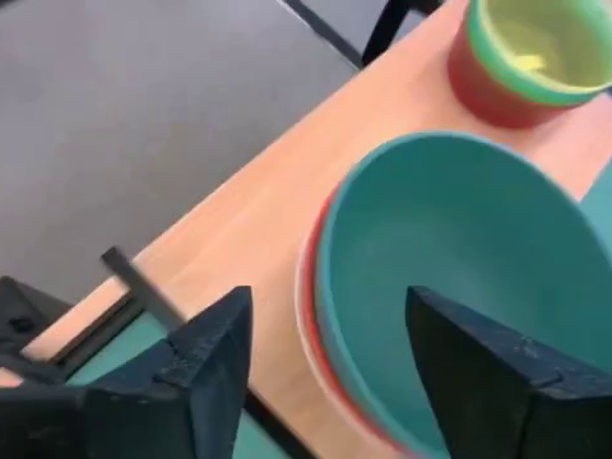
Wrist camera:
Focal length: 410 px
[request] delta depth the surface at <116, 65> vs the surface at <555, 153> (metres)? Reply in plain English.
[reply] Roughly 0.9 metres farther from the camera.
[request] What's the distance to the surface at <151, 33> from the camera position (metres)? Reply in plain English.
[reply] 1.3 metres or so.
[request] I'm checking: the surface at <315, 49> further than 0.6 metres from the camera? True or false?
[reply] True.
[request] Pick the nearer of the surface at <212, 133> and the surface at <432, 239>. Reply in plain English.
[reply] The nearer one is the surface at <432, 239>.
